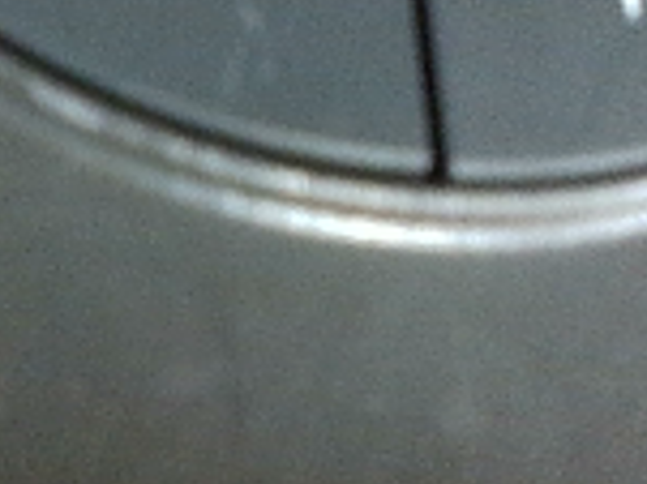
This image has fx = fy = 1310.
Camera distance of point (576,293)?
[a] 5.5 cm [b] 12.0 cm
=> [a]
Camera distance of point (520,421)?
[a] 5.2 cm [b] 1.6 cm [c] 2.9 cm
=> [a]
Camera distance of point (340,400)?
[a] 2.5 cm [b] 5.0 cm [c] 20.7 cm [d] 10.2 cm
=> [b]
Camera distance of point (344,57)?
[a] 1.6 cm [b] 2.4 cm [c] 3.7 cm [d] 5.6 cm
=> [d]
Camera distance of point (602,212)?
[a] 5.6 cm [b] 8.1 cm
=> [a]
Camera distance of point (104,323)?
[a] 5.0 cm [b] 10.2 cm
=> [a]
